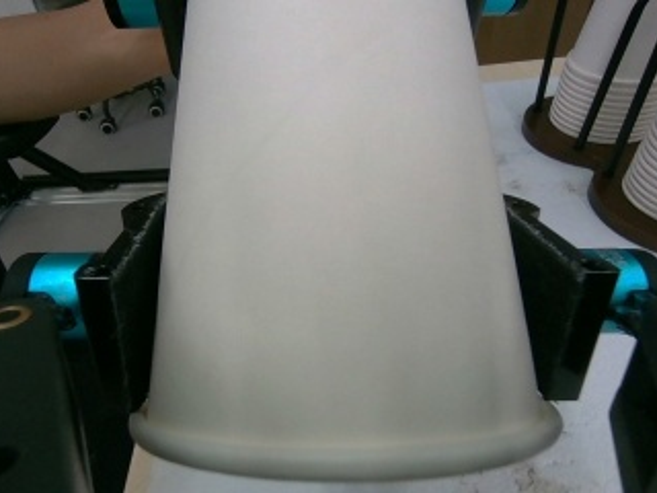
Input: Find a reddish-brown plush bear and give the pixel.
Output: Not found.
